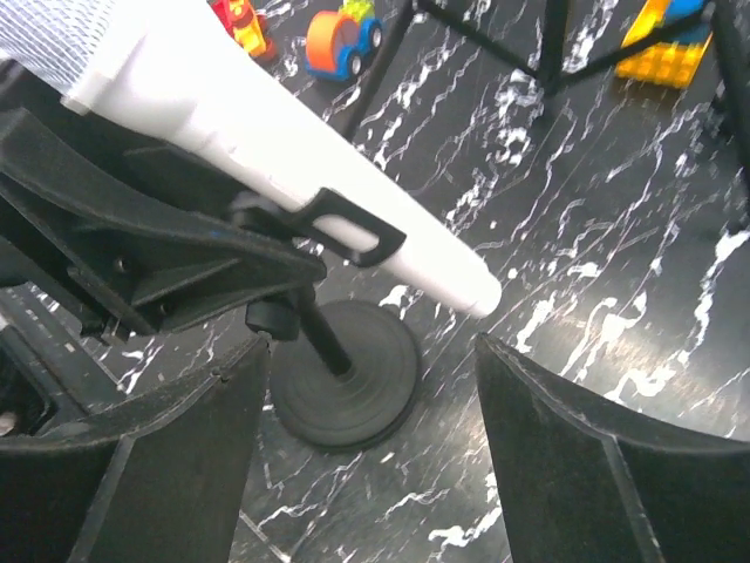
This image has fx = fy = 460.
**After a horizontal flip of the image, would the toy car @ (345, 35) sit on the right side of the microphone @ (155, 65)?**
No.

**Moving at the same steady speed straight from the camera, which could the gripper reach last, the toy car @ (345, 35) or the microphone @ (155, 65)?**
The toy car.

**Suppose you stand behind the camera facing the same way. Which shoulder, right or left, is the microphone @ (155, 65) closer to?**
Left.

